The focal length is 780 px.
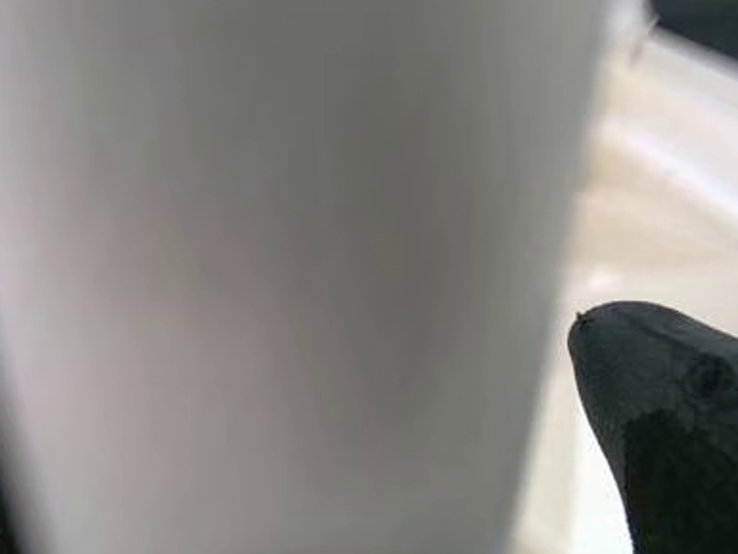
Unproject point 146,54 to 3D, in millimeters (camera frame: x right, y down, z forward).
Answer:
(-17, -17, 58)

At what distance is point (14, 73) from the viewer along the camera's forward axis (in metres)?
0.059

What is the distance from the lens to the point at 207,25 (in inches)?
2.30

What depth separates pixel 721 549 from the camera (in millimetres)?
72

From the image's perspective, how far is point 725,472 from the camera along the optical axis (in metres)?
0.071

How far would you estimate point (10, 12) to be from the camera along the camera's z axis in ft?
0.187

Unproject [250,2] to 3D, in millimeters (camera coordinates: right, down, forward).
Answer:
(-9, -21, 58)

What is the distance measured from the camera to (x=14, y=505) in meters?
0.073

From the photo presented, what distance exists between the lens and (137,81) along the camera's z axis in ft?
0.194

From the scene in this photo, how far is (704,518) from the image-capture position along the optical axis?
74 millimetres

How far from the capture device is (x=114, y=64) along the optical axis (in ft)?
0.191
